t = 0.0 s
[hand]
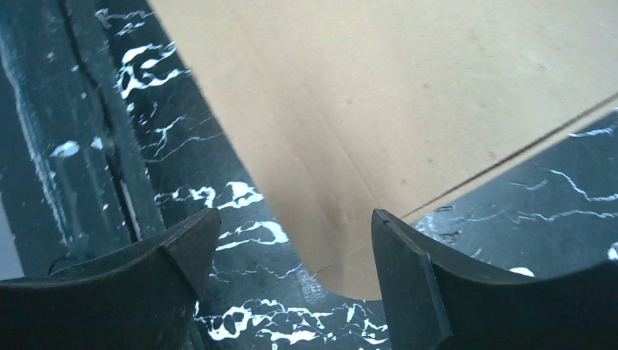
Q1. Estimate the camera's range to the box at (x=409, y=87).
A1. The camera sees the box at (x=409, y=87) at a depth of 18.7 centimetres.

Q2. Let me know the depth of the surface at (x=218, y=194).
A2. The surface at (x=218, y=194) lies at roughly 27.2 centimetres from the camera.

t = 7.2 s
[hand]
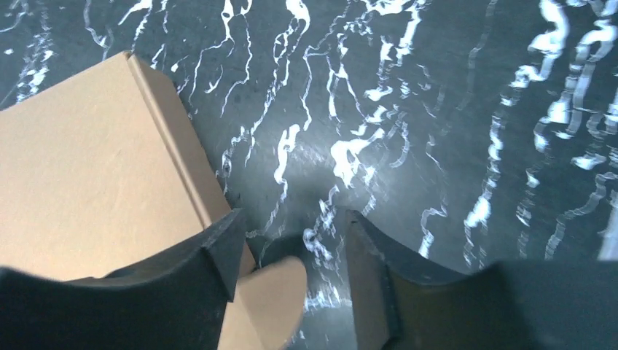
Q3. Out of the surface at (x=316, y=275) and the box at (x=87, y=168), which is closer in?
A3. Between the box at (x=87, y=168) and the surface at (x=316, y=275), the nearer to the camera turns out to be the box at (x=87, y=168).

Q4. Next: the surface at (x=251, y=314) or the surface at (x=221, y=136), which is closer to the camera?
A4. In the comparison between the surface at (x=251, y=314) and the surface at (x=221, y=136), the closer to the camera is the surface at (x=251, y=314).

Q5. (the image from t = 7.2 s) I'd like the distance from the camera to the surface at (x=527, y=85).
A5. The estimated depth of the surface at (x=527, y=85) from the camera is 27.2 centimetres.

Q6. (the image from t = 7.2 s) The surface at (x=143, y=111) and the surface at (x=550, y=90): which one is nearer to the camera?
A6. Measured from the camera, the closer of the surface at (x=143, y=111) and the surface at (x=550, y=90) is the surface at (x=143, y=111).

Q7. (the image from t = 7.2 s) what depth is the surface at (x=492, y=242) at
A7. From the lens, the surface at (x=492, y=242) is about 27.4 centimetres away.

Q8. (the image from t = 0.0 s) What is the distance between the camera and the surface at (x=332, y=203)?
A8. The depth of the surface at (x=332, y=203) is 19.4 centimetres.

